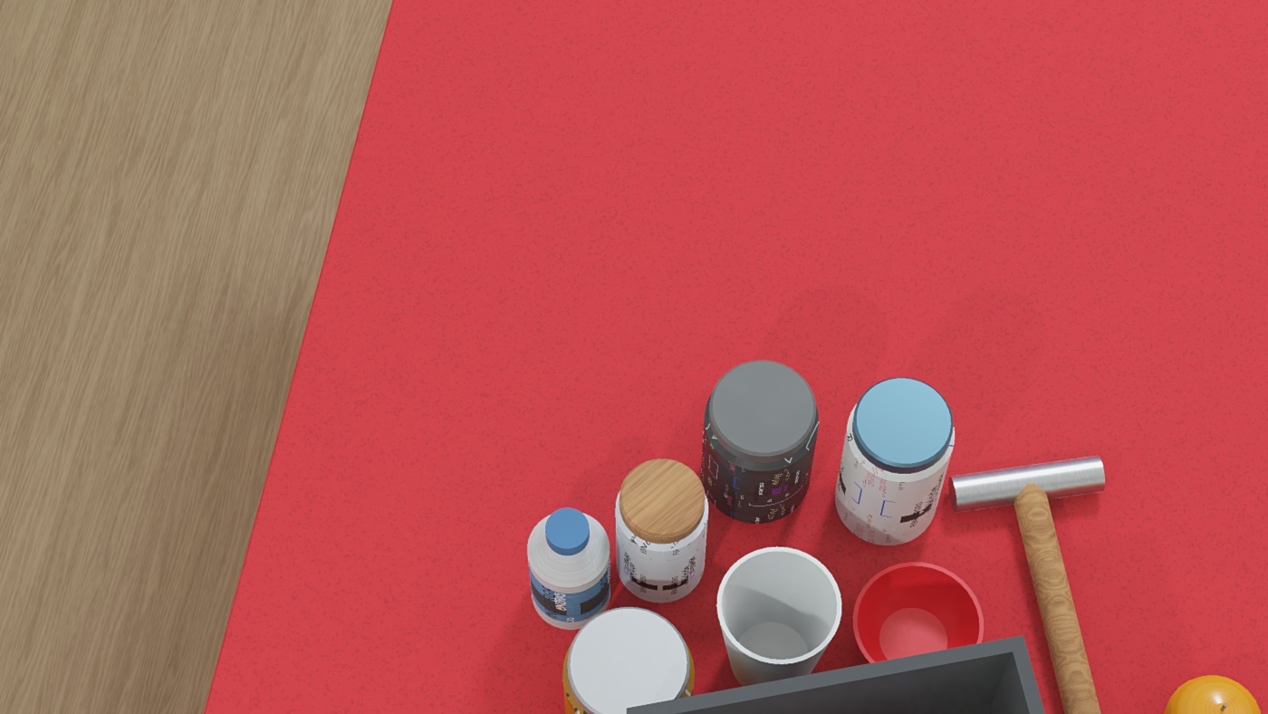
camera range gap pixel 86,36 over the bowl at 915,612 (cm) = 113
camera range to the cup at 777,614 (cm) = 177
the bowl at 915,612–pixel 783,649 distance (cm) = 10
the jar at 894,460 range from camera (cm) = 169
